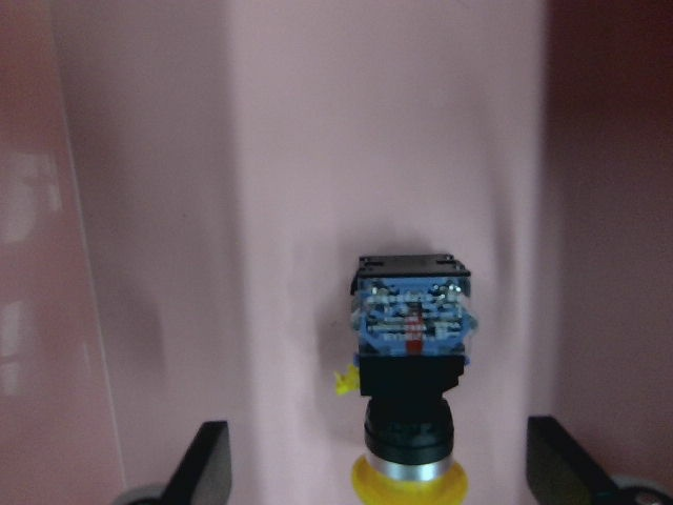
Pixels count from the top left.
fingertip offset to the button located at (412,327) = Right by 0.01 meters, up by 0.04 meters, back by 0.02 meters.
